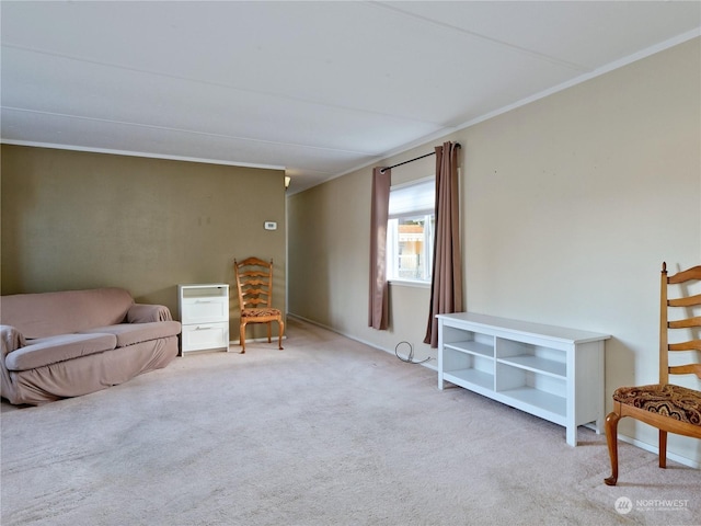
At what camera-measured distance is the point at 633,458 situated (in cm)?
241

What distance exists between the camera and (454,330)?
3.68 m

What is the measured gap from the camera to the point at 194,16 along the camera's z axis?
2.14m

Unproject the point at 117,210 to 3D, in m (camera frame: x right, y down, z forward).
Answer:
(-2.76, -0.62, 4.95)

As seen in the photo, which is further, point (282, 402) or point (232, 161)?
point (232, 161)

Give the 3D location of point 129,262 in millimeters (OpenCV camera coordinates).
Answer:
(-2645, -7, 5000)

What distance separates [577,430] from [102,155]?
17.8 ft

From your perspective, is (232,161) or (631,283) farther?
(232,161)

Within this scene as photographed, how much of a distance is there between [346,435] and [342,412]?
15.8 inches

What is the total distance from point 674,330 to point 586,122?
4.76ft

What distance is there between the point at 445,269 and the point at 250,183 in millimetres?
3111

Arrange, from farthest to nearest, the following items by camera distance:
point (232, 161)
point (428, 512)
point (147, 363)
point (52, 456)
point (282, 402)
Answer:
point (232, 161) → point (147, 363) → point (282, 402) → point (52, 456) → point (428, 512)

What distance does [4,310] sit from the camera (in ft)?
12.6

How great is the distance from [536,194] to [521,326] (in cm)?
102

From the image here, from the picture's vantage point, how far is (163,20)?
217 centimetres

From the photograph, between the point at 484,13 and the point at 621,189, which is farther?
the point at 621,189

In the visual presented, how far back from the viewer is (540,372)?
278cm

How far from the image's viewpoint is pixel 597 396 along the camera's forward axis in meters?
2.71

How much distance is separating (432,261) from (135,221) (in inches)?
140

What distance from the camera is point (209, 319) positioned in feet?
16.5

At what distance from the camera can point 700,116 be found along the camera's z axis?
2291 mm

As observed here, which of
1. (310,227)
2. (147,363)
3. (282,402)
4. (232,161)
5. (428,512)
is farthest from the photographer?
(310,227)

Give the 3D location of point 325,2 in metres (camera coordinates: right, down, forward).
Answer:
(-0.12, -1.25, 2.01)
